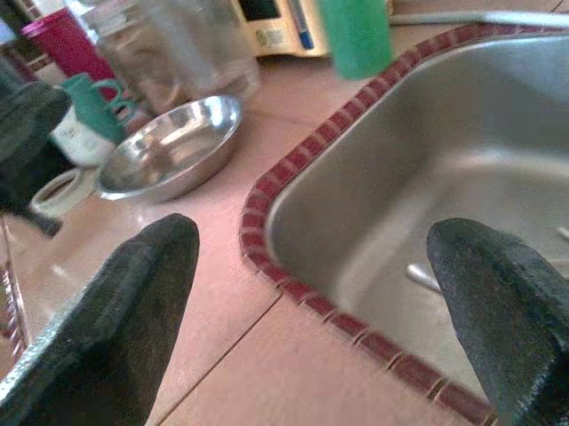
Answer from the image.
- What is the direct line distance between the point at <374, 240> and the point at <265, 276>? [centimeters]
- Around 19.4cm.
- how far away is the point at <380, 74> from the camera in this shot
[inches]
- I'd say 13.7in.
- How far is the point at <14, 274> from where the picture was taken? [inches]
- Estimated at 13.7in.
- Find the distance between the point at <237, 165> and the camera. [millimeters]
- Roughly 324mm from the viewpoint.
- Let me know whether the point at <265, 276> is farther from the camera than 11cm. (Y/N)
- Y
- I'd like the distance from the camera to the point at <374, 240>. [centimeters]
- Around 37.9cm.
